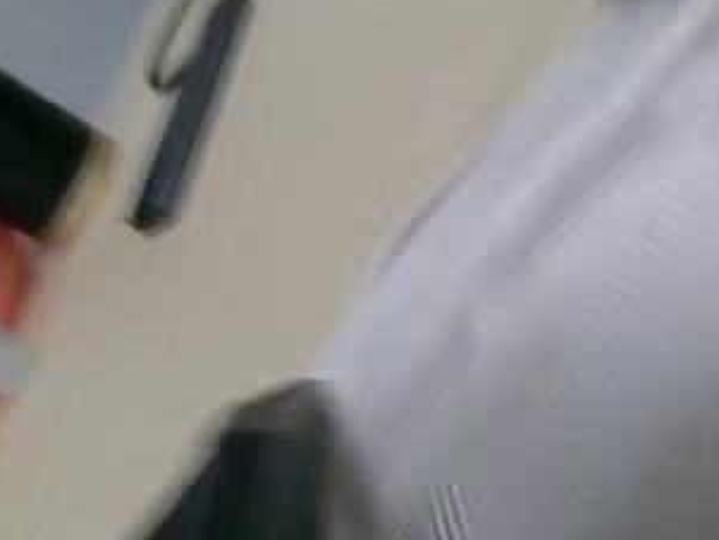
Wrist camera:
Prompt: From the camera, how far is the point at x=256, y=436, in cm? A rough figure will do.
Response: 8 cm

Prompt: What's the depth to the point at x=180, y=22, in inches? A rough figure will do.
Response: 21 in

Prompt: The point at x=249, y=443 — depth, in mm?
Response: 80 mm

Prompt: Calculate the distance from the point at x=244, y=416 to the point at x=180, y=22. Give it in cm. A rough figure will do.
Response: 48 cm

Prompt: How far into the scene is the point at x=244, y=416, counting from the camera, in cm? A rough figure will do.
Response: 8 cm

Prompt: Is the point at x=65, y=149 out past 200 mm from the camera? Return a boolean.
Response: true

